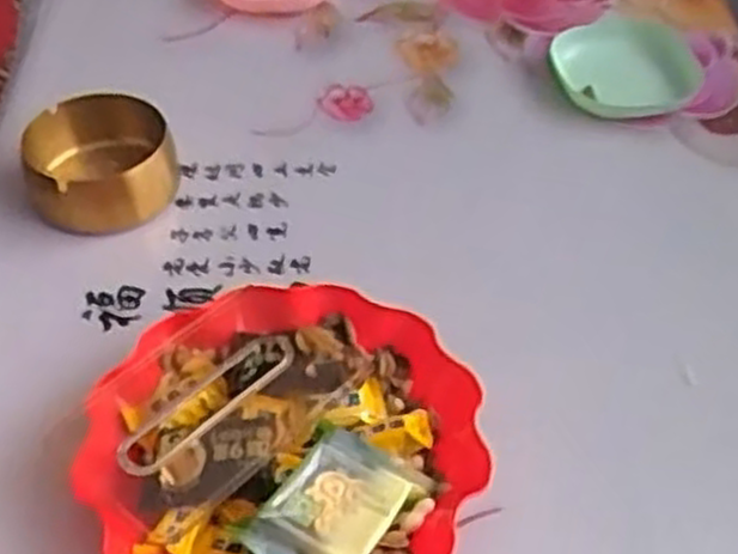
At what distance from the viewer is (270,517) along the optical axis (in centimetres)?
51.5

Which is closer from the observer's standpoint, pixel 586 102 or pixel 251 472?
pixel 251 472

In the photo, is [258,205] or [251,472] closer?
[251,472]

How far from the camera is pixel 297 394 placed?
59.5cm

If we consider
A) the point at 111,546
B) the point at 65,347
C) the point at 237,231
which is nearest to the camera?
the point at 111,546

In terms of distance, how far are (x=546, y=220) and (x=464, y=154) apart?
0.098 metres

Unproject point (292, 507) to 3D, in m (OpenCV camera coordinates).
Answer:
(-0.043, 0.128, 0.527)

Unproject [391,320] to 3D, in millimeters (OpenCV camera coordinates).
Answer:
(15, 28, 624)

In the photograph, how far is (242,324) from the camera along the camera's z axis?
611 mm

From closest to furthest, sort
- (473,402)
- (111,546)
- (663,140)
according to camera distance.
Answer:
(111,546) → (473,402) → (663,140)

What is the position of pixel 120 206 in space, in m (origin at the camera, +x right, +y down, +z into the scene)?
(-0.190, -0.054, 0.733)

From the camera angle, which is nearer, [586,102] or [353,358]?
[353,358]

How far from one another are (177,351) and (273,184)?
209mm

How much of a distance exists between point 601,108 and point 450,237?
180 mm

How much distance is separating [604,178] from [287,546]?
1.385ft

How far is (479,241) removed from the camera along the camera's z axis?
2.539ft

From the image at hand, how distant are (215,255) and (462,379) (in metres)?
0.229

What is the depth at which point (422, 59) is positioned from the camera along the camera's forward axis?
0.897 meters

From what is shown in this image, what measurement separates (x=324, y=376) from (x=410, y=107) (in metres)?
0.357

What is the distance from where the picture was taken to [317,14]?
3.048ft

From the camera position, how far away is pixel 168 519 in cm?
52.9

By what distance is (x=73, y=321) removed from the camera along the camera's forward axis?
2.229 feet

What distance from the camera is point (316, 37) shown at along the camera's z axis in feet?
3.076
